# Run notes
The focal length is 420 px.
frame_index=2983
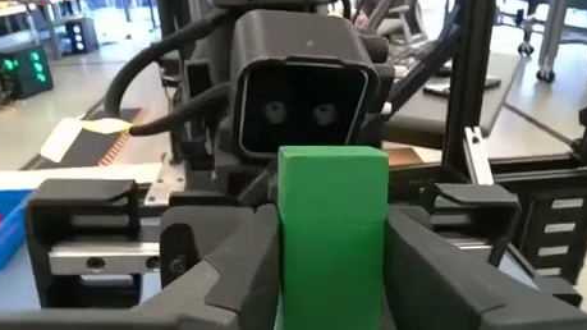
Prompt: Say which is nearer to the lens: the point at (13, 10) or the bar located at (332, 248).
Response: bar located at (332, 248)

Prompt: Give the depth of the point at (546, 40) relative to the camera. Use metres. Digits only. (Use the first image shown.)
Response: 3.59

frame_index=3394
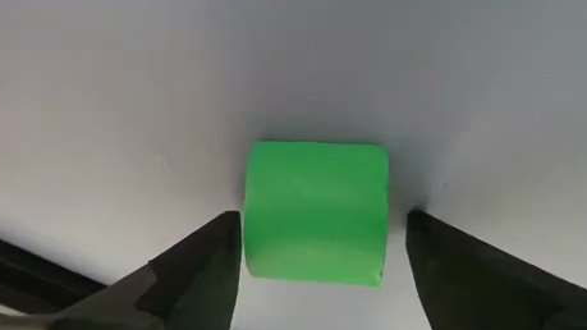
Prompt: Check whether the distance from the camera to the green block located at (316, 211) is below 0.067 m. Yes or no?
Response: No

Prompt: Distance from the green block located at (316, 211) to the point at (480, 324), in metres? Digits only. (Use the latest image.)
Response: 0.04

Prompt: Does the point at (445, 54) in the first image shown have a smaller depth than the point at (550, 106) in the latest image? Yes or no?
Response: No

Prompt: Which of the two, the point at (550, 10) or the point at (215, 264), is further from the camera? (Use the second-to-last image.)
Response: point at (550, 10)

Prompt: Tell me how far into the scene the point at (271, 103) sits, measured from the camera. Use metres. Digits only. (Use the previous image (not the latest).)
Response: 0.16

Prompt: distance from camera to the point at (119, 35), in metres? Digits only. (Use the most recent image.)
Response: 0.08

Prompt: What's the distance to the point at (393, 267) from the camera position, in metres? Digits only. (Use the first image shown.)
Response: 0.09

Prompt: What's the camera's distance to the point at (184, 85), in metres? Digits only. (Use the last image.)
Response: 0.09

